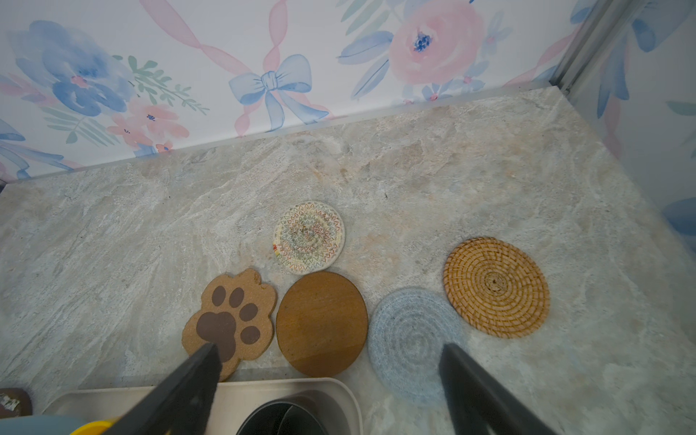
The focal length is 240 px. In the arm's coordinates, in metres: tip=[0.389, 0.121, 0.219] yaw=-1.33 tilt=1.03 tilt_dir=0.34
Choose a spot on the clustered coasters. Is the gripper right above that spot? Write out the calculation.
Clustered coasters: pixel (322, 323)
Where the gripper would land: (359, 369)
Offset right in the picture ~ -0.040 m
Offset up in the picture ~ 0.044 m
Picture right, in the arm's axes = (cos(yaw), sin(yaw)) = (cos(-1.33), sin(-1.33)) = (0.238, -0.971)
Picture up, in the arm's axes = (-sin(yaw), cos(yaw)) = (0.971, 0.238)
Move = offset right * picture right + offset up * picture up = -0.040 * (0.238, -0.971) + 0.044 * (0.971, 0.238) = (0.033, 0.049) m
Target = tip + move = (0.389, 0.121) + (0.033, 0.049) = (0.422, 0.170) m
Distance to move = sqrt(0.033**2 + 0.049**2) = 0.059 m
Lined up (within 0.02 m)? 0.059 >= 0.02, so no
